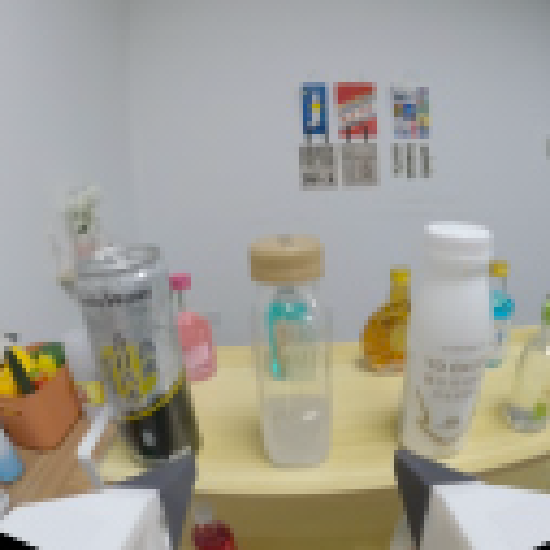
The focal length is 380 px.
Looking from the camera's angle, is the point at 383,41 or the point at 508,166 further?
the point at 508,166

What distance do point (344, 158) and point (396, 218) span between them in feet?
1.436

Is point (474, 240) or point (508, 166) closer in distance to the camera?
point (474, 240)

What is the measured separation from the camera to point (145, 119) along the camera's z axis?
74.82 inches

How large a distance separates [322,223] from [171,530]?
1986 mm

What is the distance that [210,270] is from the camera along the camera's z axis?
2.155 m

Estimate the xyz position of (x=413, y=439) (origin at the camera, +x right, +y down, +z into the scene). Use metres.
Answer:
(0.090, 0.108, 0.219)

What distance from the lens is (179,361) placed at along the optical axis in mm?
222

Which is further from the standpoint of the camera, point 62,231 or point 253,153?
point 253,153

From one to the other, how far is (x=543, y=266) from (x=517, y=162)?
708mm

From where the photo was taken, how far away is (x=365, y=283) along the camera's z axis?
6.955ft

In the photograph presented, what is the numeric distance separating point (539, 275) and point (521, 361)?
237.4 centimetres

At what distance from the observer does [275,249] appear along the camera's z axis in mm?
195

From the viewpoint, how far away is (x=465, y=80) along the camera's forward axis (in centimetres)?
171.0

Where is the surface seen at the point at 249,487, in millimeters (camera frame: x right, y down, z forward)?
(-17, 134, 212)

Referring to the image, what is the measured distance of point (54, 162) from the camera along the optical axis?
4.104ft

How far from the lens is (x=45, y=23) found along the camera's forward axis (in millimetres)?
1011

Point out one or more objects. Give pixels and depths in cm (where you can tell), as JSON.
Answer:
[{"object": "yellow label", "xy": [132, 357], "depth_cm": 19.6}, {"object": "wooden lid", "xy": [287, 257], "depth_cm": 19.0}, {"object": "tall white bottle", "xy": [452, 344], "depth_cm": 19.0}, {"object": "small glass bottle", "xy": [547, 352]}, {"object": "pale wooden counter", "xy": [352, 443], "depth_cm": 24.2}, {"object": "amber bottle", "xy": [387, 322], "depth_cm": 31.5}]
